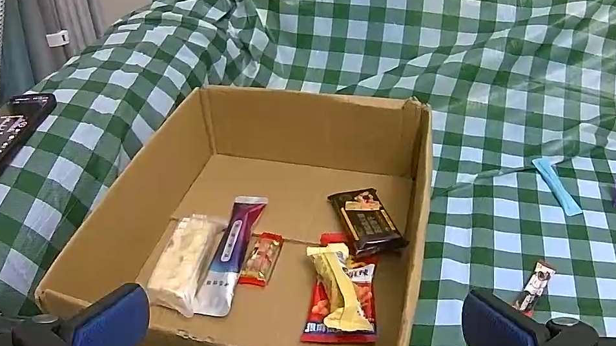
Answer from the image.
<question>To shrink the gap between the dark chocolate bar seen at (367, 221) and the small red-and-black bar seen at (538, 284), which way in the picture should the dark chocolate bar seen at (367, 221) be slid, right or left?
A: right
B: left</question>
<answer>A</answer>
<question>Which way would a fan aimed from the dark chocolate bar seen at (367, 221) at the small red-and-black bar seen at (538, 284) push the air, left or right as seen by the camera?
A: right
B: left</question>
<answer>A</answer>
<question>After a vertical flip of this frame, where would the blue stick seen at (556, 182) appear: right or left?
A: right
B: left</question>
<answer>A</answer>
<question>If the photo were rotated 90 degrees clockwise, which would be further left: the small red-and-black bar seen at (538, 284) or the dark chocolate bar seen at (367, 221)?
A: the dark chocolate bar
B: the small red-and-black bar</question>
<answer>B</answer>
